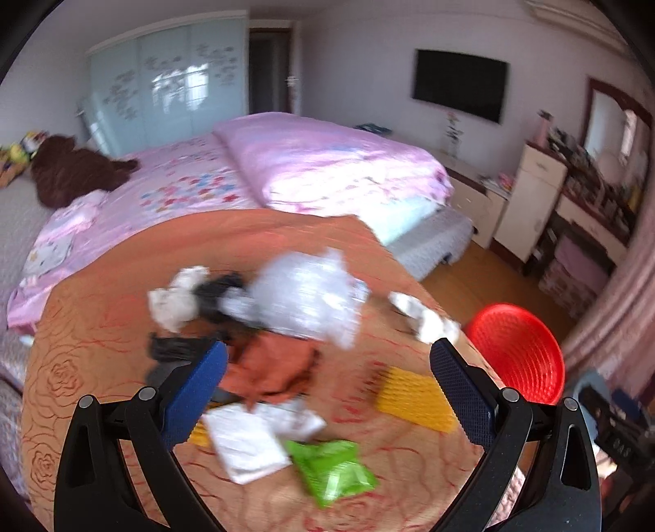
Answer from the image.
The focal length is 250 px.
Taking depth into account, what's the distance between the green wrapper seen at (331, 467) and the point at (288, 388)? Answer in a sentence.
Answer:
I'd say 3 inches.
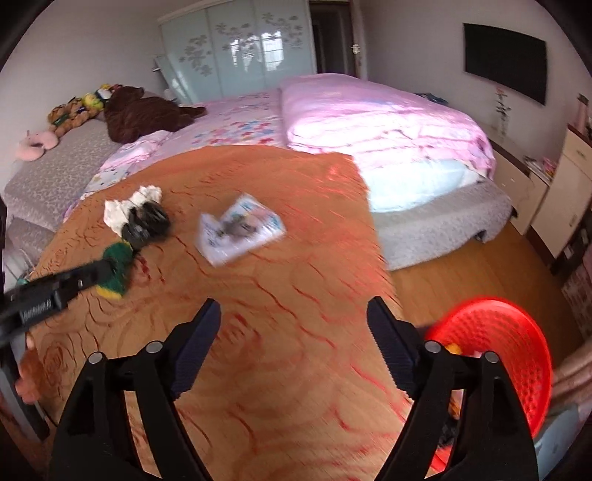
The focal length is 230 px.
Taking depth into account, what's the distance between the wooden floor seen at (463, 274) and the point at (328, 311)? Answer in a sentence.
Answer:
I'd say 38 inches.
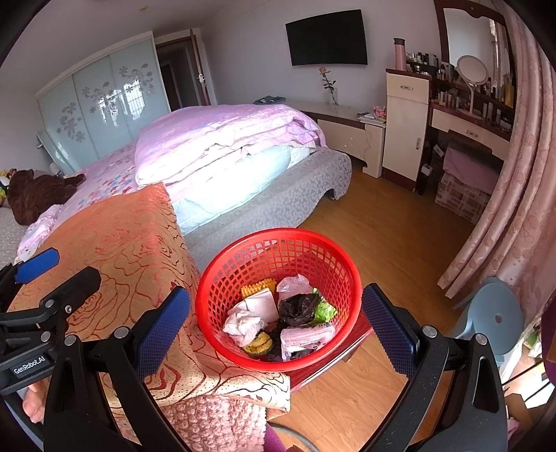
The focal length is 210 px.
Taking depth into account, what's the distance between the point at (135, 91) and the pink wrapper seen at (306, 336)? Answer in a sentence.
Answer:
I'd say 156 inches.
